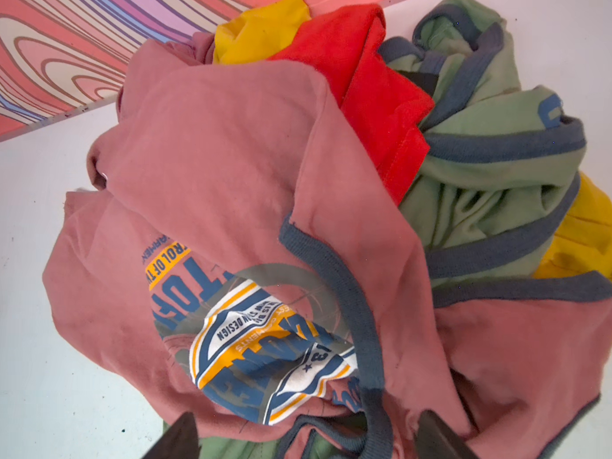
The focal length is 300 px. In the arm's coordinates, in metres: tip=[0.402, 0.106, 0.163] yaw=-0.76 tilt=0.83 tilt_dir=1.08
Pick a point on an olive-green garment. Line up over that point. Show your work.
Olive-green garment: pixel (501, 165)
Going straight down, the gripper lands at: (347, 394)
Offset right in the picture ≈ 0.101 m
Offset up in the picture ≈ 0.120 m
Picture right, in the arm's axes = (cos(yaw), sin(yaw)) = (cos(-0.76), sin(-0.76)) = (0.725, -0.689)
Picture up, in the arm's axes = (-sin(yaw), cos(yaw)) = (0.689, 0.725)
Move = offset right × picture right + offset up × picture up = 0.101 × (0.725, -0.689) + 0.120 × (0.689, 0.725) = (0.156, 0.017) m
Target = tip + move = (0.402, 0.106) + (0.156, 0.017) = (0.558, 0.123) m
Distance to move = √(0.156² + 0.017²) = 0.157 m
Lined up to begin with (within 0.02 m)? 0.157 ≥ 0.02, so no
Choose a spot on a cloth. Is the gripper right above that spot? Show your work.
Cloth: pixel (259, 34)
Going straight down, the gripper lands at: (347, 394)
Offset right in the picture ≈ -0.072 m
Offset up in the picture ≈ 0.319 m
Picture right, in the arm's axes = (cos(yaw), sin(yaw)) = (cos(-0.76), sin(-0.76)) = (0.725, -0.689)
Picture up, in the arm's axes = (-sin(yaw), cos(yaw)) = (0.689, 0.725)
Move = offset right × picture right + offset up × picture up = -0.072 × (0.725, -0.689) + 0.319 × (0.689, 0.725) = (0.168, 0.281) m
Target = tip + move = (0.402, 0.106) + (0.168, 0.281) = (0.570, 0.387) m
Distance to move = √(0.168² + 0.281²) = 0.327 m
Lined up (within 0.02 m)? 0.327 ≥ 0.02, so no
